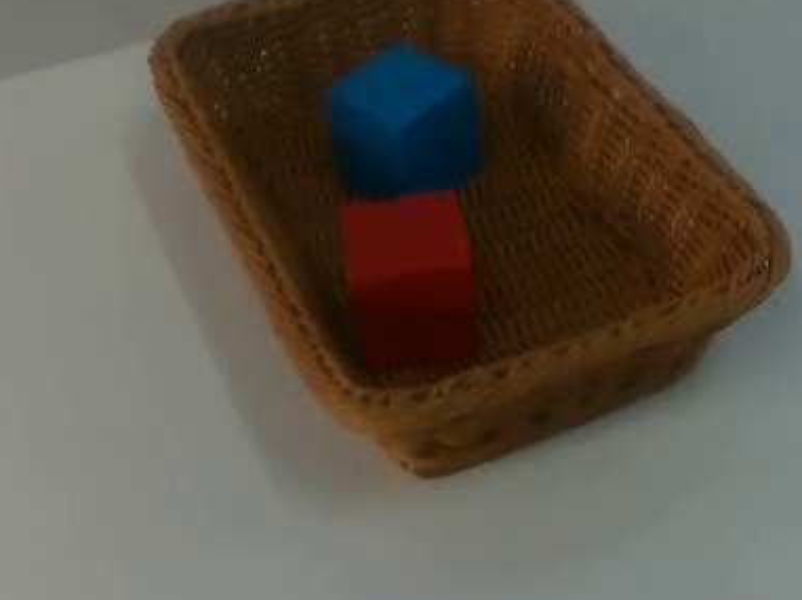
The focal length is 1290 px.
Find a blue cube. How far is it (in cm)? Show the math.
Location: (405, 114)
Opposite edges: (331, 130), (477, 110)
Span in the image = √((477 - 331)² + (130 - 110)²) = 147 px
Real span ≈ 6.8 cm
Distance from the camera = focal length × real span / span in the image = 1290 × 6.8 / 147 = 59.7 cm
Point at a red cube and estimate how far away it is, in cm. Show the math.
Location: (409, 255)
Opposite edges: (401, 198), (422, 363)
Span in the image = √((422 - 401)² + (363 - 198)²) = 166 px
Real span ≈ 6.8 cm
Distance from the camera = focal length × real span / span in the image = 1290 × 6.8 / 166 = 52.8 cm
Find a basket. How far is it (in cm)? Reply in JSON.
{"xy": [624, 245], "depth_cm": 58.2}
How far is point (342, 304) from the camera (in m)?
0.567
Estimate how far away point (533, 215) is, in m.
0.601
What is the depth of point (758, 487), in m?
0.506
